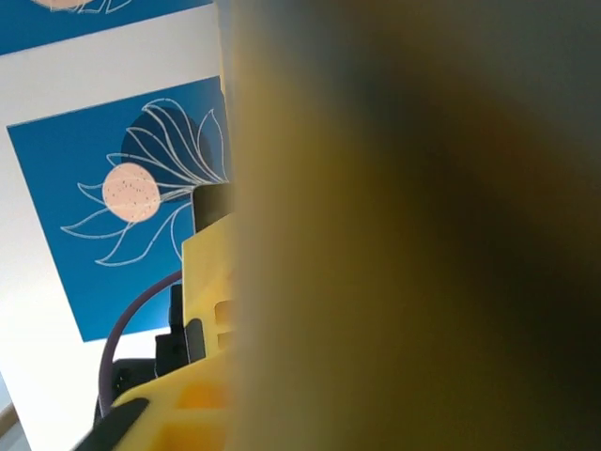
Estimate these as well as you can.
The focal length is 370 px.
[request] What is the distance between the camera and the spot at pixel [66, 299], in centimeters? Number only.
[reply] 68
[request] Please report the distance between the lens and the spot at pixel [152, 94]. (in centimeters) Number only.
[reply] 60
[request] Figure out the depth difference between the spot at pixel [78, 323] and the closer spot at pixel [172, 381]
(in centimeters) Number only.
[reply] 62
[request] If you stretched a string from the spot at pixel [172, 381] straight to the spot at pixel [139, 233], how long would it be, in centimeters? Number only.
[reply] 63
